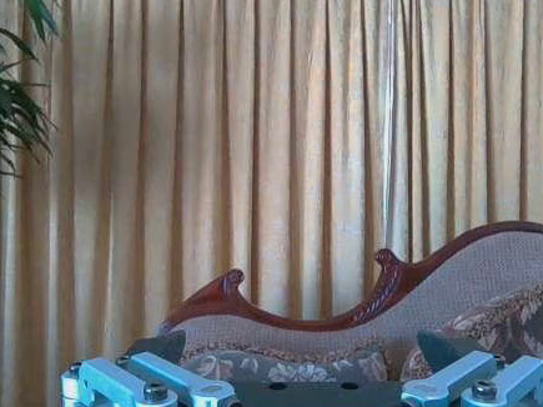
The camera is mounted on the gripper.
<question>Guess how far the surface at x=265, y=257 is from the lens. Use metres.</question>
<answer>2.31 metres</answer>
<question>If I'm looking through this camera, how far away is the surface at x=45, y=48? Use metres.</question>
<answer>2.30 metres</answer>
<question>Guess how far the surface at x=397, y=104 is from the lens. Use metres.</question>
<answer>2.38 metres</answer>
